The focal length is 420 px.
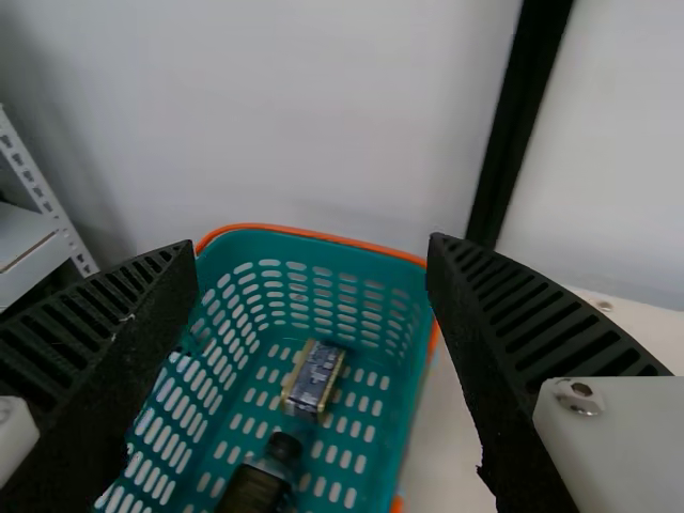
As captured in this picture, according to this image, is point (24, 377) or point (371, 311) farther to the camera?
point (371, 311)

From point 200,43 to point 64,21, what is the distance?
21.3 centimetres

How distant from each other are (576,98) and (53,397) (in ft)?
1.525

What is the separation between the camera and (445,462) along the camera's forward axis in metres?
0.356

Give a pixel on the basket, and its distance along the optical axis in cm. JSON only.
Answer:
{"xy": [308, 236], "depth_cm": 50.1}

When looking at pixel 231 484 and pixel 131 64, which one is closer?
pixel 231 484

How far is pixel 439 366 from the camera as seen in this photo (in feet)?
1.377

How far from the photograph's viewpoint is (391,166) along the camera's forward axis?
53.2 cm

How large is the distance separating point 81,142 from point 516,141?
2.301ft

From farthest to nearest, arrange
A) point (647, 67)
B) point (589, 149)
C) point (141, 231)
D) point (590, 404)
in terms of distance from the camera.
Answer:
point (141, 231) > point (589, 149) > point (647, 67) > point (590, 404)

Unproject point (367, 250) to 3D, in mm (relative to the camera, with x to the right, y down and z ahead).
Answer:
(28, 1, 479)

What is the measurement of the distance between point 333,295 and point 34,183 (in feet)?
1.762

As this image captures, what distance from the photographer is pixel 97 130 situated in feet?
2.236

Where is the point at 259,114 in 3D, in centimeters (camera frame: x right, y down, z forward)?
(-11.0, -17.8, 55.0)

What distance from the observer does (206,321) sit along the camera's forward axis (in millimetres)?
470

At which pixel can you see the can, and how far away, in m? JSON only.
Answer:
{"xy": [315, 375], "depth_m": 0.505}

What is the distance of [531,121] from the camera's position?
0.391m

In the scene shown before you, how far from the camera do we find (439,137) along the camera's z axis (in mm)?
481

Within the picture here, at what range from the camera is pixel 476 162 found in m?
0.486
